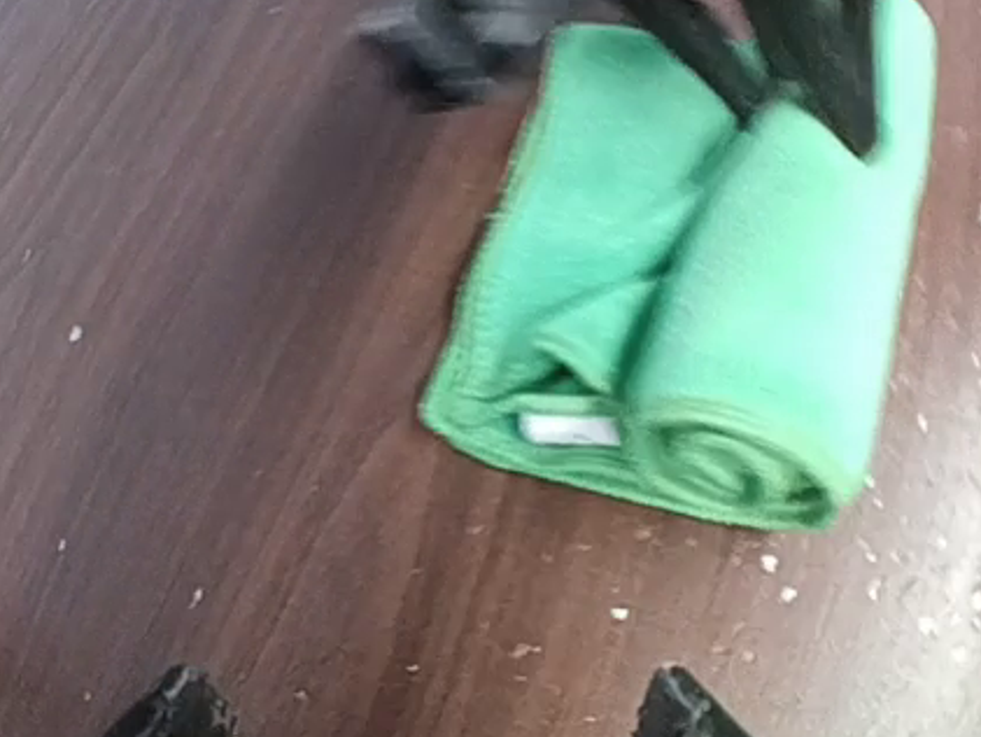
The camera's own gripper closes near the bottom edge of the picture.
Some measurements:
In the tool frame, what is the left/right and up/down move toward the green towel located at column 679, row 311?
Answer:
That's 2.2 inches to the right and 0.7 inches up.
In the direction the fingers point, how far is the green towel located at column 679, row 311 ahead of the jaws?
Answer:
3.5 inches or so.
